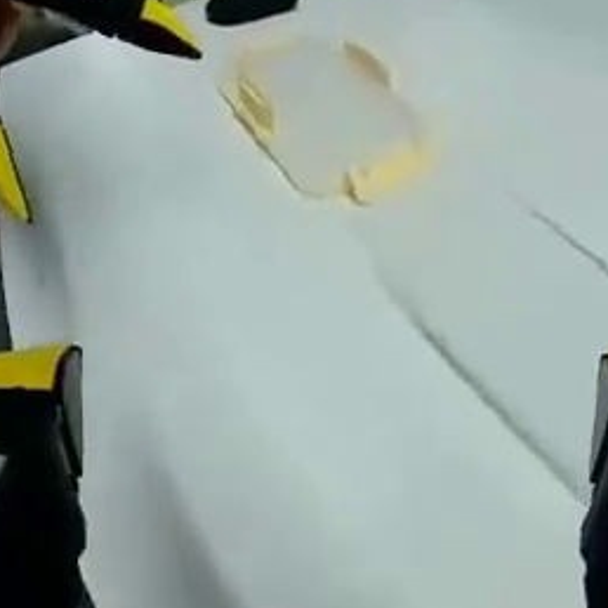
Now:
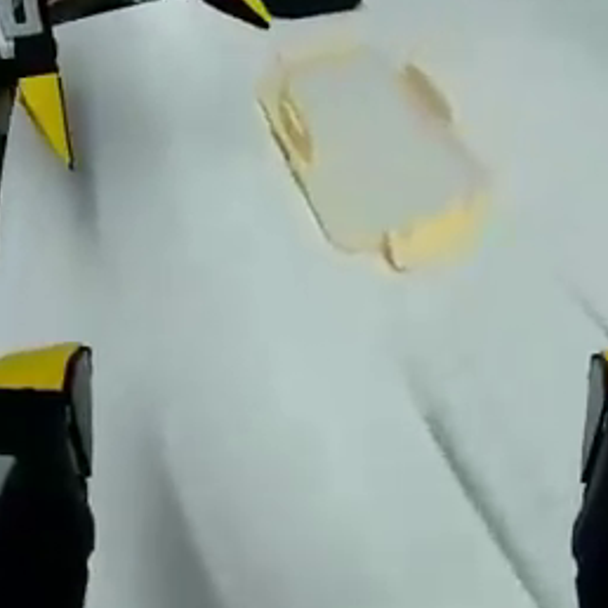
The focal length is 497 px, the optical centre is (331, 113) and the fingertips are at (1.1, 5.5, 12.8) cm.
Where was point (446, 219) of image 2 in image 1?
[399, 160]
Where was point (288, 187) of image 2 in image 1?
[254, 154]
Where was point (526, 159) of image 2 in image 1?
[464, 106]
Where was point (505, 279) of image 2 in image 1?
[459, 200]
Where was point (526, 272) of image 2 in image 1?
[478, 193]
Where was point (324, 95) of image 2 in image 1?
[277, 76]
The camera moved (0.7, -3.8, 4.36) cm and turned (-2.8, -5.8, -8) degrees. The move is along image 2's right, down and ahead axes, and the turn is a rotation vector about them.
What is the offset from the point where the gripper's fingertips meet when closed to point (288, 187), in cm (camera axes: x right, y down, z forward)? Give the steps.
In image 1: (254, 154)
Lens distortion: small
Corrected for the turn = (254, 154) rotated by (2.8, 5.8, 8) degrees = (302, 122)
Disparity in y = 122 - 187 = -65 px
Pixels from centre = 122 - 113 = 9 px
Depth = (focal length * move down - pixels from centre * move ahead) / disparity = (497 * (-3.8) - 9 * 4.36) / (-65) = (-1888.6 - 39.24) / (-65) = -1927.84 / (-65) = 29.7 cm
Right of the camera = (x - centre x) * depth / focal length = (288 - 331) * 29.7 / 497 = -2.6 cm
Down from the camera = (y - centre y) * depth / focal length = (187 - 113) * 29.7 / 497 = 4.4 cm
From the fingertips = (right, down, depth) - fingertips = (-2.6, 4.4, 29.7) - (1.1, 5.5, 12.8) = (-3.7, -1.1, 16.9) cm
Between the fingers? no
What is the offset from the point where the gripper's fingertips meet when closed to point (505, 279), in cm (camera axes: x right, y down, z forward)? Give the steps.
In image 1: (459, 200)
Lens distortion: too large to triangulate
Depth by eye ~ 24.7 cm
Right of the camera ~ 9.4 cm
Down from the camera ~ 9.0 cm
From the fingertips = (right, down, depth) - fingertips = (9.4, 9.0, 24.7) - (1.1, 5.5, 12.8) = (8.3, 3.5, 11.9) cm
Between the fingers? no
